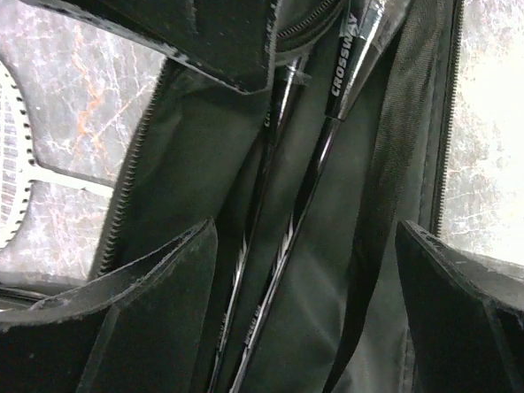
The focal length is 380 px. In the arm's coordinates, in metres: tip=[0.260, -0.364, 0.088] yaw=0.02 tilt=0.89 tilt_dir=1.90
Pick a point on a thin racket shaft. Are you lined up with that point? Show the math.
Thin racket shaft: pixel (282, 113)
Going straight down, the gripper lands at: (349, 209)
Offset right in the picture ≈ -0.030 m
Offset up in the picture ≈ 0.051 m
Picture right, in the arm's axes = (cos(yaw), sin(yaw)) = (cos(0.02), sin(0.02)) = (1.000, 0.020)
Picture up, in the arm's axes = (-sin(yaw), cos(yaw)) = (-0.020, 1.000)
Move = offset right · picture right + offset up · picture up = -0.030 · (1.000, 0.020) + 0.051 · (-0.020, 1.000) = (-0.031, 0.050) m
Target = tip + move = (0.260, -0.364) + (-0.031, 0.050) = (0.229, -0.314) m
Distance to move = √((-0.031)² + 0.050²) = 0.059 m
Lined up (within 0.02 m)? 0.059 ≥ 0.02, so no
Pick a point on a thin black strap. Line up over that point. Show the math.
Thin black strap: pixel (408, 88)
Going straight down, the gripper lands at: (349, 209)
Offset right in the picture ≈ 0.032 m
Offset up in the picture ≈ 0.062 m
Picture right, in the arm's axes = (cos(yaw), sin(yaw)) = (cos(0.02), sin(0.02)) = (1.000, 0.020)
Picture up, in the arm's axes = (-sin(yaw), cos(yaw)) = (-0.020, 1.000)
Move = offset right · picture right + offset up · picture up = 0.032 · (1.000, 0.020) + 0.062 · (-0.020, 1.000) = (0.031, 0.063) m
Target = tip + move = (0.260, -0.364) + (0.031, 0.063) = (0.291, -0.301) m
Distance to move = √(0.031² + 0.063²) = 0.070 m
Lined up before moving (within 0.02 m)? 0.070 ≥ 0.02, so no
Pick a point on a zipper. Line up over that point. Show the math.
Zipper: pixel (458, 14)
Going straight down, the gripper lands at: (349, 209)
Offset right in the picture ≈ 0.055 m
Offset up in the picture ≈ 0.100 m
Picture right, in the arm's axes = (cos(yaw), sin(yaw)) = (cos(0.02), sin(0.02)) = (1.000, 0.020)
Picture up, in the arm's axes = (-sin(yaw), cos(yaw)) = (-0.020, 1.000)
Move = offset right · picture right + offset up · picture up = 0.055 · (1.000, 0.020) + 0.100 · (-0.020, 1.000) = (0.053, 0.101) m
Target = tip + move = (0.260, -0.364) + (0.053, 0.101) = (0.313, -0.263) m
Distance to move = √(0.053² + 0.101²) = 0.114 m
Lined up before moving (within 0.02 m)? 0.114 ≥ 0.02, so no
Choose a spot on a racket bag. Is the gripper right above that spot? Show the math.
Racket bag: pixel (392, 322)
Going straight down, the gripper lands at: (349, 209)
Offset right in the picture ≈ 0.024 m
Offset up in the picture ≈ -0.061 m
Picture right, in the arm's axes = (cos(yaw), sin(yaw)) = (cos(0.02), sin(0.02)) = (1.000, 0.020)
Picture up, in the arm's axes = (-sin(yaw), cos(yaw)) = (-0.020, 1.000)
Move = offset right · picture right + offset up · picture up = 0.024 · (1.000, 0.020) + (-0.061) · (-0.020, 1.000) = (0.025, -0.061) m
Target = tip + move = (0.260, -0.364) + (0.025, -0.061) = (0.285, -0.425) m
Distance to move = √(0.025² + (-0.061)²) = 0.066 m
Lined up (within 0.02 m)? 0.066 ≥ 0.02, so no
